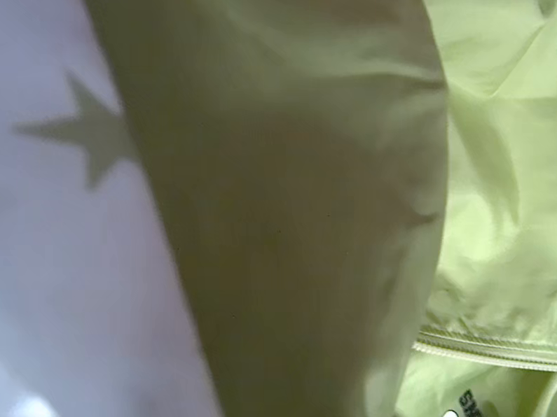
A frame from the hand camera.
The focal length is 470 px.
Q1. At what distance from the camera does the point at (553,149) appear?
A1. 0.259m

Q2. dist the point at (524,93) to the point at (556,415)?
A2. 0.193m

Q3. Can you measure the point at (527,159) to the point at (427,381)?
A3. 0.139m

Q4. From the camera, how far is the point at (524,93)?
A4. 0.253m

Q5. What's the depth of the point at (527,159) in this frame?
A5. 0.261m

Q6. How far would I have to move to get from the point at (553,149) to the point at (494,199) in a straight line?
A6. 0.046m

